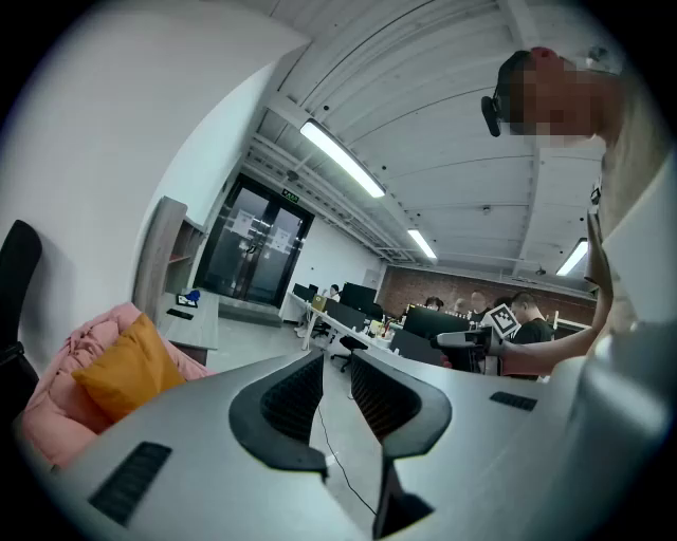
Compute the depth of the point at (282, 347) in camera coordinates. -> 2.41 m
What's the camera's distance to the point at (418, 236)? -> 2.67 m
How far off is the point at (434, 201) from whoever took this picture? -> 2.14 m
